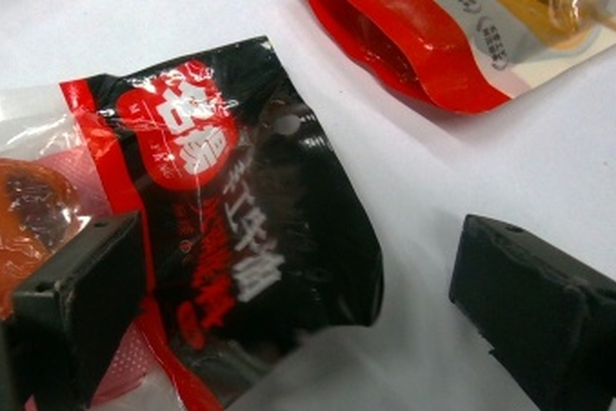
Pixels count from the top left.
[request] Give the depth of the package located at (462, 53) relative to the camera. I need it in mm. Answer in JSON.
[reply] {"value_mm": 116}
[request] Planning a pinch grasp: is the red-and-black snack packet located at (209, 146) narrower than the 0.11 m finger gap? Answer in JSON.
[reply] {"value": true}
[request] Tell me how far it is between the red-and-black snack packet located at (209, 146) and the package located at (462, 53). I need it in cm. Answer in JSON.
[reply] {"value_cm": 7.9}
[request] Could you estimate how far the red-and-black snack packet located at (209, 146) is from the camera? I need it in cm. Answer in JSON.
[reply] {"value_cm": 10.6}
